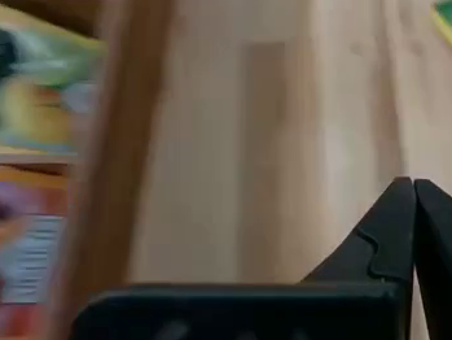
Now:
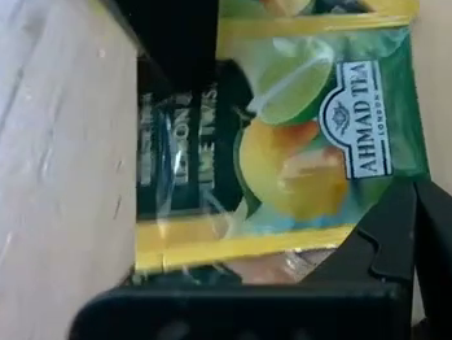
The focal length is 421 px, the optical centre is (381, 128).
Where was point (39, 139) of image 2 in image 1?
out of view
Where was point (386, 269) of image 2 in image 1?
on the gripper
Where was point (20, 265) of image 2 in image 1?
out of view
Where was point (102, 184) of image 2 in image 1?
out of view
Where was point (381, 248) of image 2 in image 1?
on the gripper
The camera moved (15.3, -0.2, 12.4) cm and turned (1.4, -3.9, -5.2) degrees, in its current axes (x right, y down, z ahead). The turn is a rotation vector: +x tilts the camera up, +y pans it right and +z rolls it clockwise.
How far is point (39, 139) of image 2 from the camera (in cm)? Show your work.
Same point in image 1: out of view, so can't triangulate
Depth ≈ 10.5 cm
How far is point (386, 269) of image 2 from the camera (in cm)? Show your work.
Same point in image 1: it moves with the camera, so can't triangulate
Depth ≈ 6.2 cm
